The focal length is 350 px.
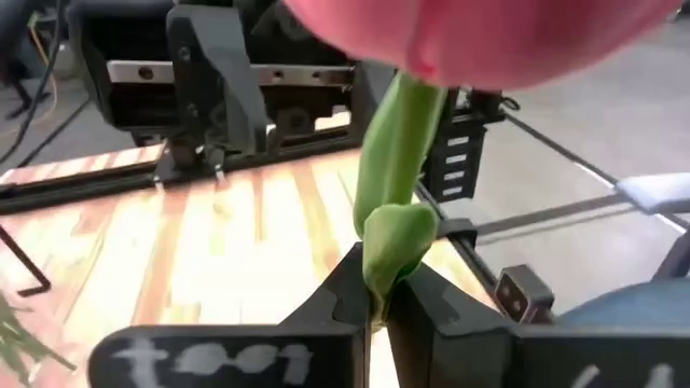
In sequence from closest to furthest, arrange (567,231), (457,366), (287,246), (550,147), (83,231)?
(457,366) → (287,246) → (83,231) → (567,231) → (550,147)

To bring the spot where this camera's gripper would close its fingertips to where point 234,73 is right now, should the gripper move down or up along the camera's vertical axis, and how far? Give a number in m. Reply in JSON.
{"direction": "up", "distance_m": 0.066}

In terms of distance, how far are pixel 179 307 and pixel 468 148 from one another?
608 mm

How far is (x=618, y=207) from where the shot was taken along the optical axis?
1750mm

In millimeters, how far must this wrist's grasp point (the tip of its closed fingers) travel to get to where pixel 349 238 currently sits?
375

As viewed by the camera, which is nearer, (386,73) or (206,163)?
(386,73)

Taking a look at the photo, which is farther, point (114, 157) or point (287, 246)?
point (114, 157)

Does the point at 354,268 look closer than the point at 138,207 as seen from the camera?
Yes

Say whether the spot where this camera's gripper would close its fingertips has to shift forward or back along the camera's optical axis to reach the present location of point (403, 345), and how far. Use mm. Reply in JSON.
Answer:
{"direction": "back", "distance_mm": 31}

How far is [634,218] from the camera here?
1.68 metres

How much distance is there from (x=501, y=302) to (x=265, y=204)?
14.53 inches

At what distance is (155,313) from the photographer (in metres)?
0.40

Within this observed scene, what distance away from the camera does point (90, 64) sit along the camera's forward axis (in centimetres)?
15.0

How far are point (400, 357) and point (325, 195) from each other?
0.49 meters

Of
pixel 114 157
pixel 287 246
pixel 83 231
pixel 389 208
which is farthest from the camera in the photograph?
pixel 114 157

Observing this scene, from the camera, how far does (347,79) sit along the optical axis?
7.27 inches

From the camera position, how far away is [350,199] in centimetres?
55.4

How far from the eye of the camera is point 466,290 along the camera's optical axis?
39.5 centimetres

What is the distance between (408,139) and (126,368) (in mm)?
63

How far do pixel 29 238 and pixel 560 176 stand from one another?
2.29 metres

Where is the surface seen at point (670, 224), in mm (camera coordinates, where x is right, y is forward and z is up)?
(1512, 1617, -128)

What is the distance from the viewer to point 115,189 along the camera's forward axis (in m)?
0.62

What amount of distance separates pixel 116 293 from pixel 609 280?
5.498ft

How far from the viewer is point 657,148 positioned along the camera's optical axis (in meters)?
2.15

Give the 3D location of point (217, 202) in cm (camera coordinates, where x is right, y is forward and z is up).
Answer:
(-21.6, 58.0, -0.8)

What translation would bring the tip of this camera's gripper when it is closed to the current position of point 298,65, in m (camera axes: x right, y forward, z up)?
(-0.035, 0.070, 0.087)

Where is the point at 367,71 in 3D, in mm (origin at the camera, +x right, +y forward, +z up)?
(9, 156, 56)
